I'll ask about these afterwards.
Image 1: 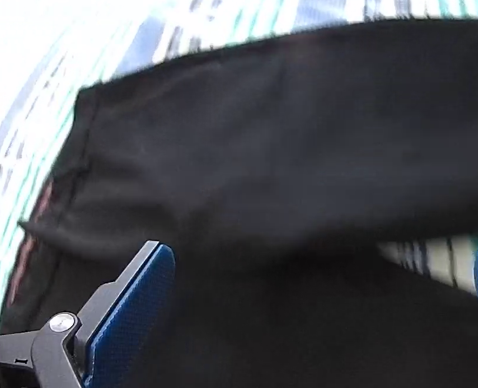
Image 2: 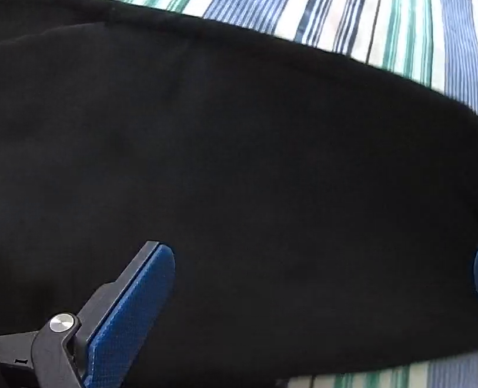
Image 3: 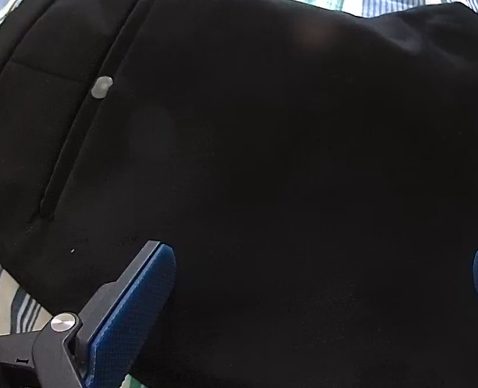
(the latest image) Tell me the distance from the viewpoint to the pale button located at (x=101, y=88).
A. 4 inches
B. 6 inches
B. 6 inches
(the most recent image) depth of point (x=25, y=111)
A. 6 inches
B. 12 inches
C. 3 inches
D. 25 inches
A. 6 inches
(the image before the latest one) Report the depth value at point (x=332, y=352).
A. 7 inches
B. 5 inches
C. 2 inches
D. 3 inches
A. 7 inches
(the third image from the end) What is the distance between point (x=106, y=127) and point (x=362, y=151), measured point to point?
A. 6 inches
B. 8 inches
B. 8 inches
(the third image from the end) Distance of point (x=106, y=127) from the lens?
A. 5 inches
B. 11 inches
B. 11 inches
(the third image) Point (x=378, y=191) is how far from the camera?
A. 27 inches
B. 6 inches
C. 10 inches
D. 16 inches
B. 6 inches
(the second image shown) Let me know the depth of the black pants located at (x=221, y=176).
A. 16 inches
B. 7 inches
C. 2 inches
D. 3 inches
B. 7 inches
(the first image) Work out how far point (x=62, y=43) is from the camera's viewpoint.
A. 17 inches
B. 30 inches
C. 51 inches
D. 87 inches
A. 17 inches
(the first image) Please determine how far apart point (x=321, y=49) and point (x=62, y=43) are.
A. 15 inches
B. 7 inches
A. 15 inches
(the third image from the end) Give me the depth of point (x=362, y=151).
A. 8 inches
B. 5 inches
A. 8 inches
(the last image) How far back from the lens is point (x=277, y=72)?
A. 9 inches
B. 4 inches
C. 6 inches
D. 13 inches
C. 6 inches
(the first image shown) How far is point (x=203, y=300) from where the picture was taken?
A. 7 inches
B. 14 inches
A. 7 inches
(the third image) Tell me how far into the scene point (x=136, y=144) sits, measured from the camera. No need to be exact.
6 inches.
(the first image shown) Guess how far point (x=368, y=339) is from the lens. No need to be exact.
6 inches.
